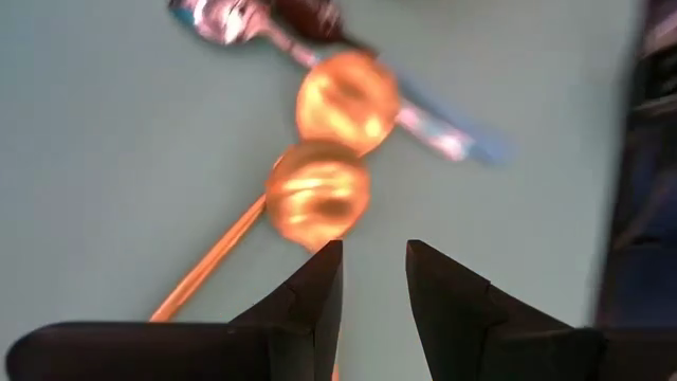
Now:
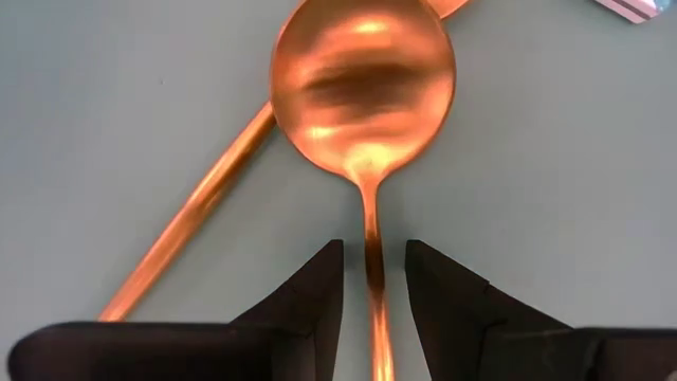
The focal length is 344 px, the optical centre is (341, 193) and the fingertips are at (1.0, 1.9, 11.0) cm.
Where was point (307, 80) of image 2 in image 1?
[290, 190]
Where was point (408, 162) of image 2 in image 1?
[342, 236]
